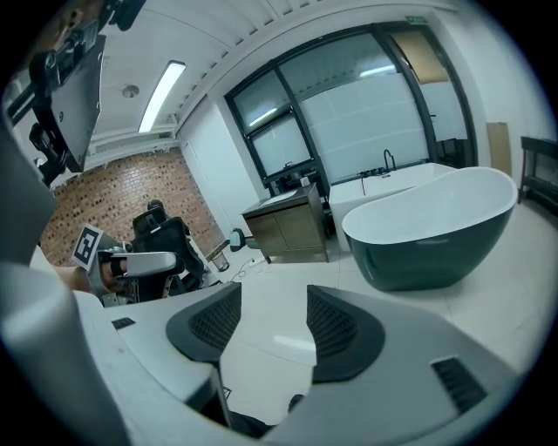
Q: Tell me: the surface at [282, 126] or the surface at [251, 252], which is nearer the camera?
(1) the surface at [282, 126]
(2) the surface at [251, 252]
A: 1
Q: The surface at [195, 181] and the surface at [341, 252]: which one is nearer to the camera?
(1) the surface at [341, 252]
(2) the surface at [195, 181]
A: 1
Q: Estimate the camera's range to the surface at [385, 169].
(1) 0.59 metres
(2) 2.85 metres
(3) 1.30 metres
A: 3
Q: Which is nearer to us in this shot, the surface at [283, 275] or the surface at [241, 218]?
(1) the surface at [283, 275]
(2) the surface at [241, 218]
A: 1
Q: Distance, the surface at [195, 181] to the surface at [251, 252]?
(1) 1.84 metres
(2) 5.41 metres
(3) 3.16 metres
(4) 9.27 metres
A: 1
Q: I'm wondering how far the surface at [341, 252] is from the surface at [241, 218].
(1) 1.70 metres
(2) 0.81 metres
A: 1
